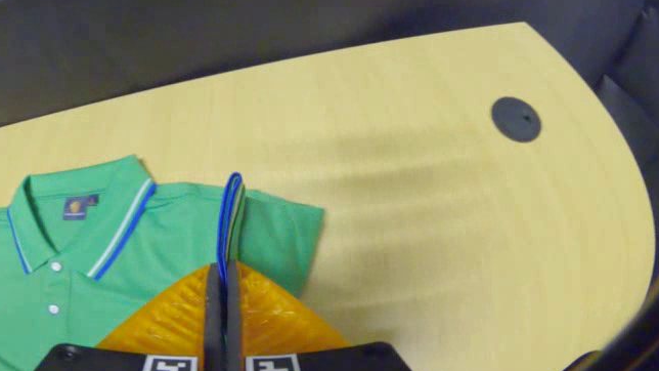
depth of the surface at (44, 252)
20.5 cm.

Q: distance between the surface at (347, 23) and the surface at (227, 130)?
17.4 cm.

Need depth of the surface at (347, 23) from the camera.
29.8 cm.

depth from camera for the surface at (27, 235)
20.9 cm.

